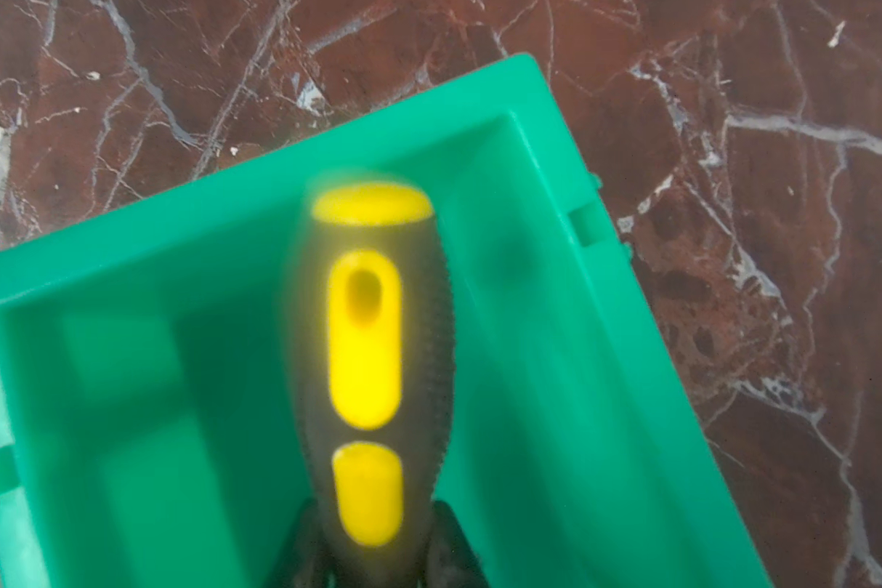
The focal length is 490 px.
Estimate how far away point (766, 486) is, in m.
0.160
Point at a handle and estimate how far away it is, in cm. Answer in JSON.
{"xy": [364, 347], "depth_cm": 6.6}
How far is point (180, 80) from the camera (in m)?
0.178
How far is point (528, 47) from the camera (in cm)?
18.3
